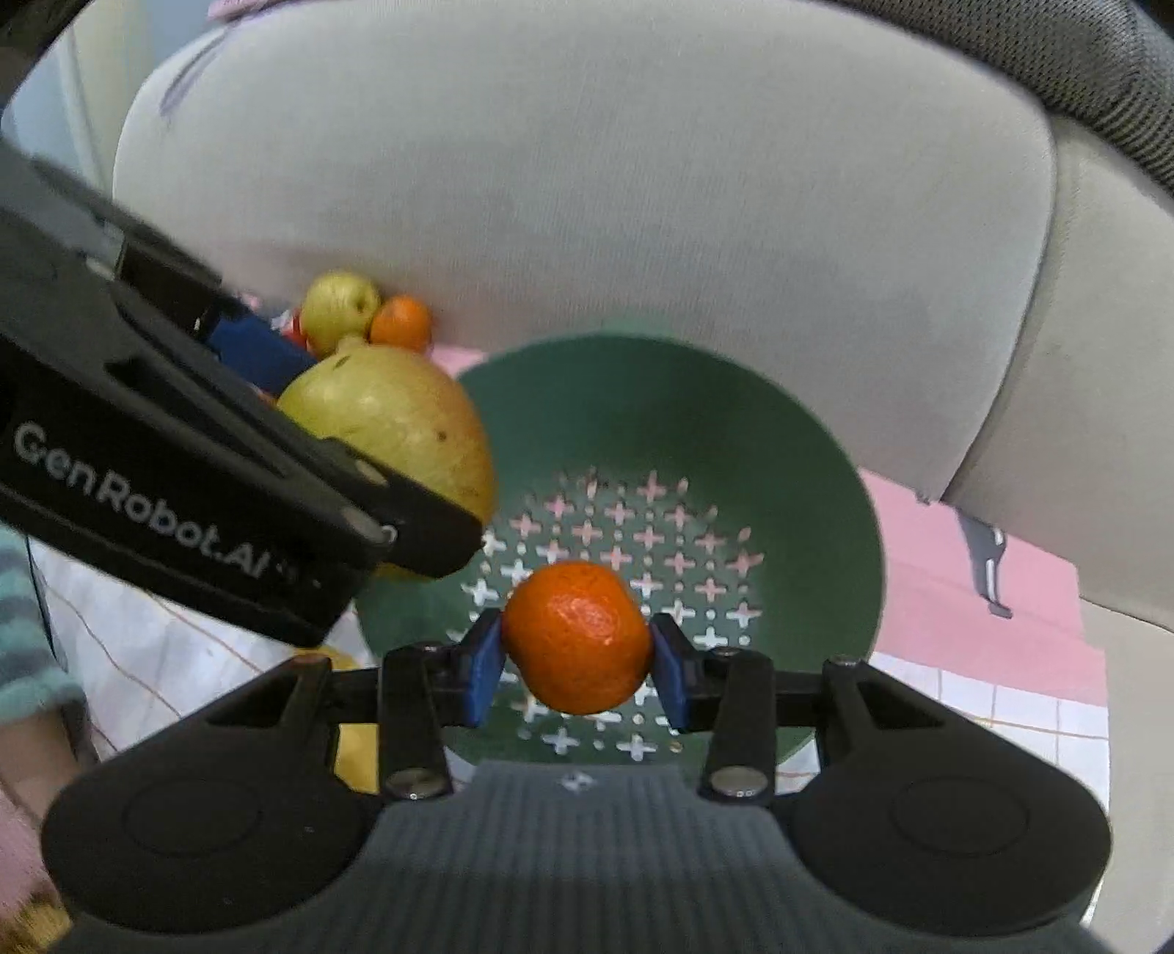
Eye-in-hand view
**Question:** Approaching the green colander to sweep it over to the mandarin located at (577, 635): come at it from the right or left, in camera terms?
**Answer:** Right

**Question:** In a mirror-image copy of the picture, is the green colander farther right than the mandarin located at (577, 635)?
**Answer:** No

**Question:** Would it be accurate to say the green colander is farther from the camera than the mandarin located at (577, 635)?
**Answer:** Yes

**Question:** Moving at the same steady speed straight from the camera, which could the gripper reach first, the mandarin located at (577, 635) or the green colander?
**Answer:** The mandarin

